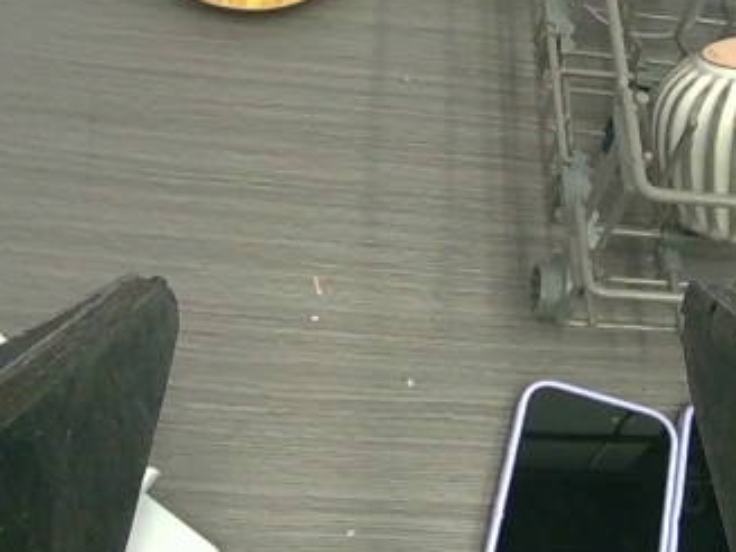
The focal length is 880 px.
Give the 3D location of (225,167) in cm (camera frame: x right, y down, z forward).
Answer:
(-7.4, -5.7, 46.7)

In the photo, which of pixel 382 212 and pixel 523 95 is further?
pixel 523 95

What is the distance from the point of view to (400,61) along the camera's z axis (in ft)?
1.67

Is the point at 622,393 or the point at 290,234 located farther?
the point at 290,234

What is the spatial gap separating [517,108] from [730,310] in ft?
1.27

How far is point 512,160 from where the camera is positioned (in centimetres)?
48.0

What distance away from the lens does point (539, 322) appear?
0.43 metres

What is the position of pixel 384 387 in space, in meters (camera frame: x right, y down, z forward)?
(0.009, 0.051, 0.415)

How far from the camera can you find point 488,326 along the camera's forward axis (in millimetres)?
432

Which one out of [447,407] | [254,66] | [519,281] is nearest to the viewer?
[447,407]

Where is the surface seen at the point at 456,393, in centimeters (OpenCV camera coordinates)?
(4.2, 5.4, 41.5)

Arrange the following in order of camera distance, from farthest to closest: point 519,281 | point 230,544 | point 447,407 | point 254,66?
point 254,66
point 519,281
point 447,407
point 230,544

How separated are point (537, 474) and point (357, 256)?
13.7 cm

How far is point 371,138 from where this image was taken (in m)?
0.48

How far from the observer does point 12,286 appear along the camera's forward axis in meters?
0.43

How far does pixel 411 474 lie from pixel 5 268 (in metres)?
0.21

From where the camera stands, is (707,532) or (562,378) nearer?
(707,532)

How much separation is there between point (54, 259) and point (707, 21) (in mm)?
388

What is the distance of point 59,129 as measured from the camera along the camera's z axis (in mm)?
472

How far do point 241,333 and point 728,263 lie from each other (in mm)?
254

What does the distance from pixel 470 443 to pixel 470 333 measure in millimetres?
54

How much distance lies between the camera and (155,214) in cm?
45.1

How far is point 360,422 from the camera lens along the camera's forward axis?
406 millimetres
